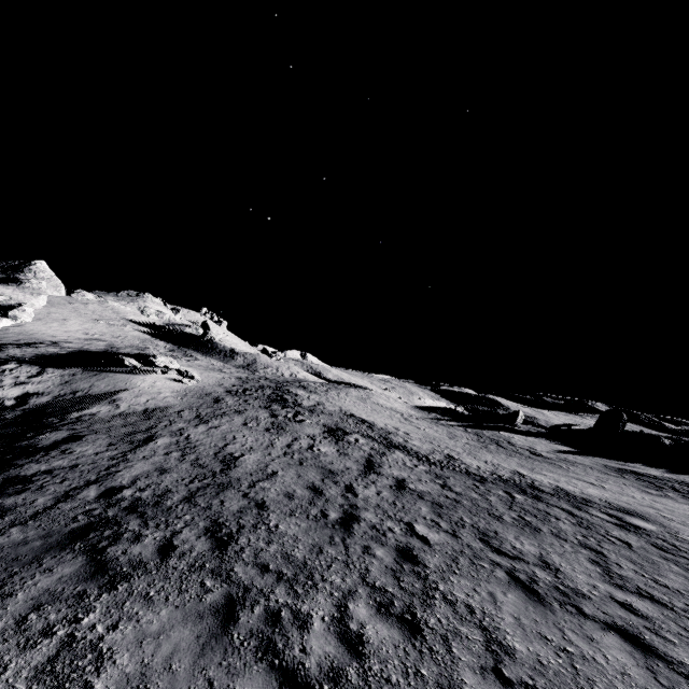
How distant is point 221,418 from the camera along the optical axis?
20.0 metres

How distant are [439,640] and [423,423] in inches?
1138

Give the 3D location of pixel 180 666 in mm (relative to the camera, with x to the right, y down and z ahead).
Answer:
(-2046, 4018, 4293)

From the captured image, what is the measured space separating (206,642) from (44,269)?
81.6 meters

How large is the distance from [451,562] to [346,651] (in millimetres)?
3748

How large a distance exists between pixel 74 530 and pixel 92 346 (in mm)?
40551

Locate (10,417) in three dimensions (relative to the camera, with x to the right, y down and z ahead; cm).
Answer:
(-1552, 338, 1600)

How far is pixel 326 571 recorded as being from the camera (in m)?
6.76

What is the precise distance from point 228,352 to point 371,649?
56813 millimetres

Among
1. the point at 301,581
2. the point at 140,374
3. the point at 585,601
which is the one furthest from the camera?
the point at 140,374

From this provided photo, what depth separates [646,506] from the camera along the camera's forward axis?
15961 millimetres

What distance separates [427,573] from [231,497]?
569 centimetres

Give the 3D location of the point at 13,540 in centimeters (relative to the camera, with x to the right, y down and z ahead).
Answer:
(-643, 382, 669)

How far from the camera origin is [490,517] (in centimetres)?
1093

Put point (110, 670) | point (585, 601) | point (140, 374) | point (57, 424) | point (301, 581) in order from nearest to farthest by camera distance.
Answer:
point (110, 670)
point (301, 581)
point (585, 601)
point (57, 424)
point (140, 374)

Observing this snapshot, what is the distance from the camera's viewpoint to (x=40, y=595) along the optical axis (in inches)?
207

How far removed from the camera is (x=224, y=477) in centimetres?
1155

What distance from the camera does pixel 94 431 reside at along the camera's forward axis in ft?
50.4

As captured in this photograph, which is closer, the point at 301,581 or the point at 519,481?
the point at 301,581

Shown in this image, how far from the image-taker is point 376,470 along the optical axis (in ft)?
47.5

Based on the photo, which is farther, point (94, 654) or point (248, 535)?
point (248, 535)

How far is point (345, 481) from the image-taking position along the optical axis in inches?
487

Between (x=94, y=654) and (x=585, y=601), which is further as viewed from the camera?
(x=585, y=601)
